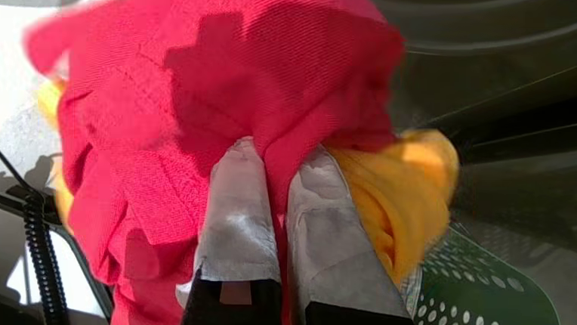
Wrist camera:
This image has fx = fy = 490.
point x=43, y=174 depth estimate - 75.3 cm
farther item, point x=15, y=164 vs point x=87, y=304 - point x=15, y=164
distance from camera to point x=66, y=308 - 52.8 cm
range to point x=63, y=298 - 52.6 cm
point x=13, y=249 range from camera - 51.5 cm
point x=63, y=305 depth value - 52.5 cm
